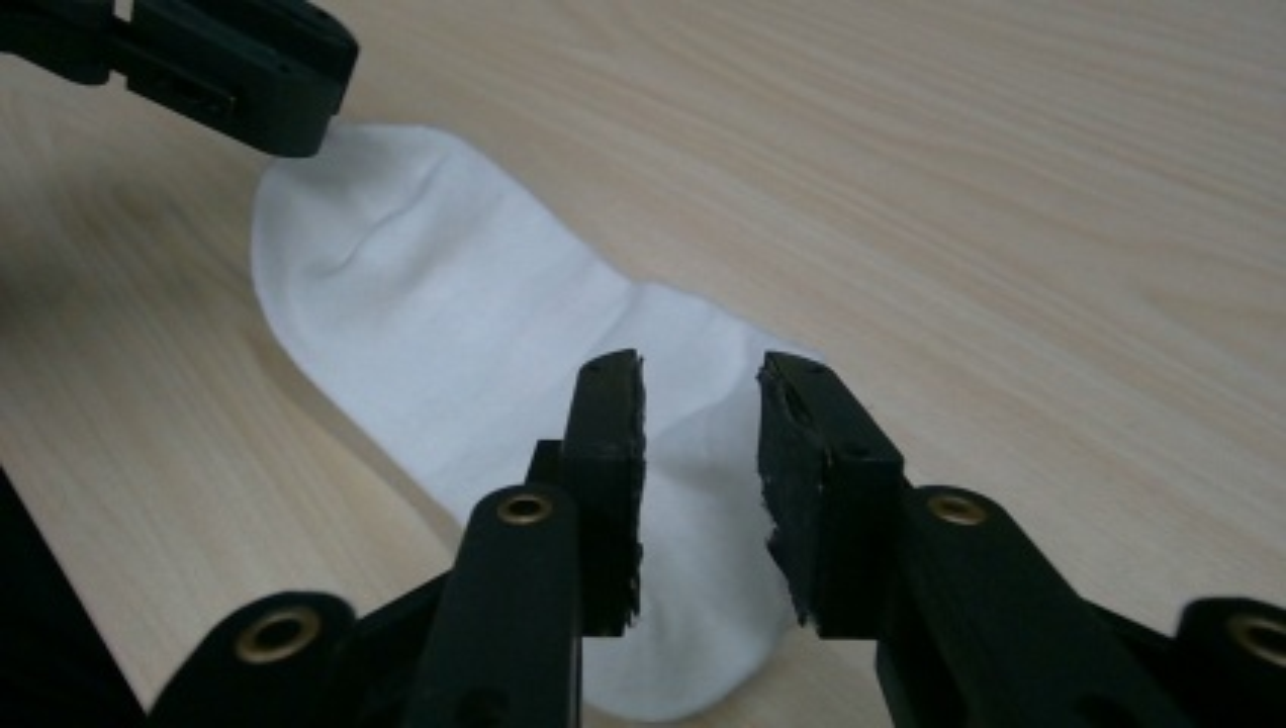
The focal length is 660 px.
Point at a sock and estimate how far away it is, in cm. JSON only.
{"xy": [444, 304], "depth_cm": 18.6}
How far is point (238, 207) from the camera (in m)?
0.226
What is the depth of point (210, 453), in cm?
17.5
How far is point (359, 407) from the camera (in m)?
0.175
